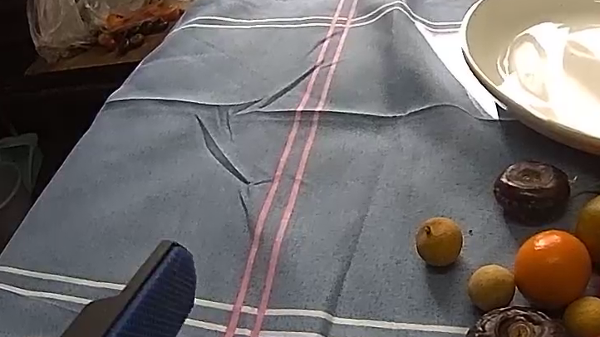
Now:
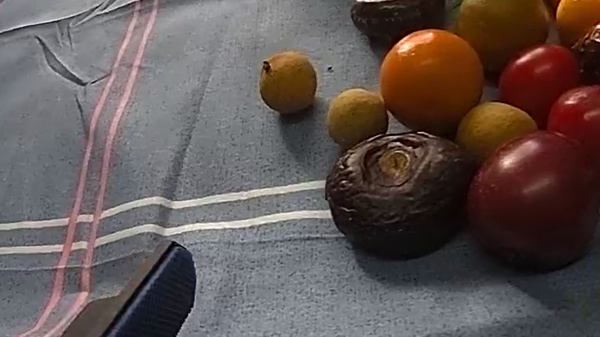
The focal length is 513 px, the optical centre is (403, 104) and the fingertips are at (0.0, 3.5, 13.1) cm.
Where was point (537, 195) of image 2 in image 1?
out of view
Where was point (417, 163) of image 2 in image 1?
out of view
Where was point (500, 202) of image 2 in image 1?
out of view
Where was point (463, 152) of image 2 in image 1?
[567, 335]
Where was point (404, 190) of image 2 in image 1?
out of view
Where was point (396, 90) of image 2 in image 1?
[526, 274]
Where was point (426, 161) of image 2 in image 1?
out of view
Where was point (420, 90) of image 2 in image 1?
[545, 280]
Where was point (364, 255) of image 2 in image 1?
out of view
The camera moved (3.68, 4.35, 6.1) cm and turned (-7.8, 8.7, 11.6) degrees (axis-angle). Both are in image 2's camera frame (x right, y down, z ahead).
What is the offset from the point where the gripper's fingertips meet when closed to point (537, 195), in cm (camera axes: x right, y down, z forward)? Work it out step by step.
Same point in image 1: out of view, so can't triangulate
Estimated depth ~ 12.8 cm
Right of the camera ~ 3.5 cm
Down from the camera ~ 2.4 cm
Offset = (right, down, depth) - fingertips = (3.5, 2.4, 12.8) - (0.0, 3.5, 13.1) = (3.5, -1.1, -0.3) cm
Between the fingers? maybe
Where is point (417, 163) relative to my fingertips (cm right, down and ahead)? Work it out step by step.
Same point in image 1: out of view, so can't triangulate
Estimated depth ~ 15.3 cm
Right of the camera = (x - centre x) * depth / focal length = (417 - 403) * 15.3 / 513 = 0.4 cm
Down from the camera = (y - centre y) * depth / focal length = (163 - 104) * 15.3 / 513 = 1.8 cm
Offset = (right, down, depth) - fingertips = (0.4, 1.8, 15.3) - (0.0, 3.5, 13.1) = (0.4, -1.7, 2.2) cm
Between the fingers? no
